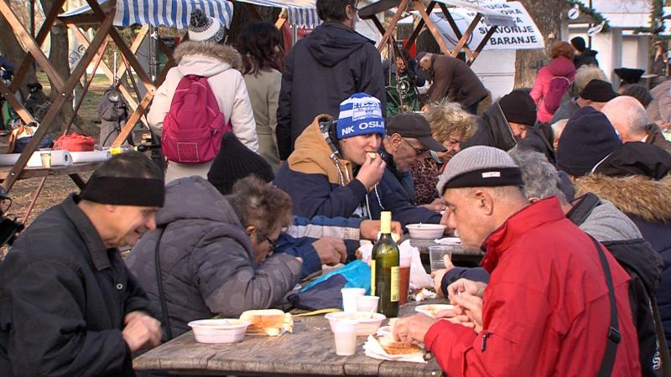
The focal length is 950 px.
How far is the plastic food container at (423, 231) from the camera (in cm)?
541.0
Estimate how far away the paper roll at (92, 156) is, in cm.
757.8
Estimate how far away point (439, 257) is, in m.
4.668
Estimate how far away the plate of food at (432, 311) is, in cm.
366.8
